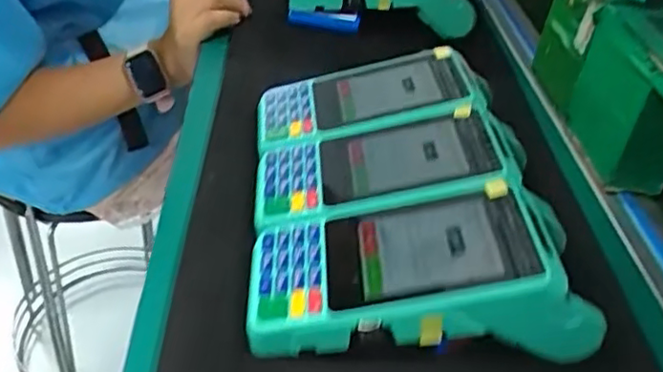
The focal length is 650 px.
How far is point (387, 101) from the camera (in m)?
0.415
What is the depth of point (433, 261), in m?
0.291
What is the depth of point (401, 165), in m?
0.360
